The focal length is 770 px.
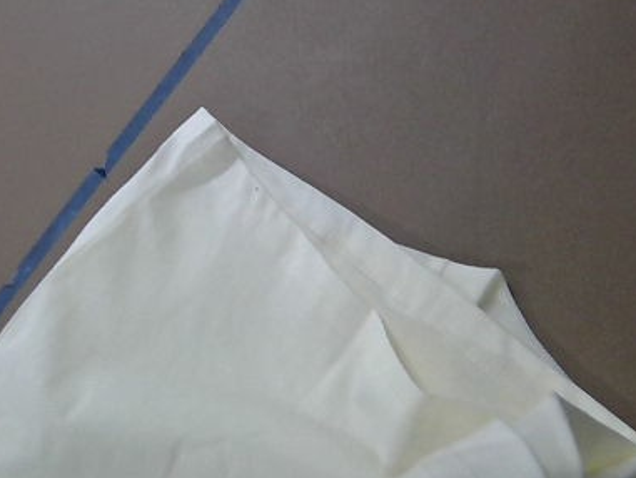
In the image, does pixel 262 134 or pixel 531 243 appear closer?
pixel 531 243

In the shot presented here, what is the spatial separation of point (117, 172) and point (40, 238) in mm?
55

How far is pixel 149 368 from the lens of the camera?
0.358m

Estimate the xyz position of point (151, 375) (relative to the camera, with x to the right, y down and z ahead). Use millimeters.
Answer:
(-77, 63, 356)

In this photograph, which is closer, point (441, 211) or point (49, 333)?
point (441, 211)

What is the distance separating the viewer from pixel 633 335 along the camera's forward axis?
31.0cm

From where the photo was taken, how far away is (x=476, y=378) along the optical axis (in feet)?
1.039

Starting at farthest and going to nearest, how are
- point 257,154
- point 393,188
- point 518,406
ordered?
1. point 257,154
2. point 393,188
3. point 518,406

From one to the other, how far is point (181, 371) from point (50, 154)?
153 millimetres

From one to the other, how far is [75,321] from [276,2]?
19.3 cm

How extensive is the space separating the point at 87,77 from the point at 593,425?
321 mm

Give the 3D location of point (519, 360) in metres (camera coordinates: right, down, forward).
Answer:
(0.081, 0.049, 0.316)

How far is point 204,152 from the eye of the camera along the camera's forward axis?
0.384 metres

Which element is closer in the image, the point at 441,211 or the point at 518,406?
the point at 518,406

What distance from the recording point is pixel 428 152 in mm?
356

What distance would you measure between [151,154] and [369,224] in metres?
0.125

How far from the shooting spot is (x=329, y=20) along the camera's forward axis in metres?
0.391

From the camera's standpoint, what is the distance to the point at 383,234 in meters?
0.348

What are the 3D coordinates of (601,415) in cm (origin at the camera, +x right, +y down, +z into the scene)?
(10.9, 6.8, 30.5)

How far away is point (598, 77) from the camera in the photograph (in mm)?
341

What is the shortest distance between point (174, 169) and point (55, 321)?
95 mm

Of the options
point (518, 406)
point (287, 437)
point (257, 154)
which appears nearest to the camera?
point (518, 406)

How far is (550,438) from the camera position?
232mm
